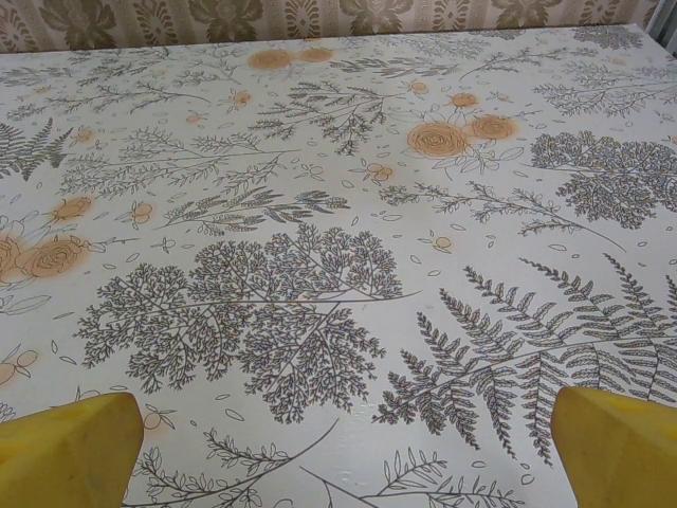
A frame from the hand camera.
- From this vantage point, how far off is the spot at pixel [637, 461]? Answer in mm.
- 69 mm
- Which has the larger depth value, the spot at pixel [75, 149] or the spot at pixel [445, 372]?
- the spot at pixel [75, 149]
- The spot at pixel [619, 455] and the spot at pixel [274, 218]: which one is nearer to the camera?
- the spot at pixel [619, 455]
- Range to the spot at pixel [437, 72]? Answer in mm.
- 340 mm
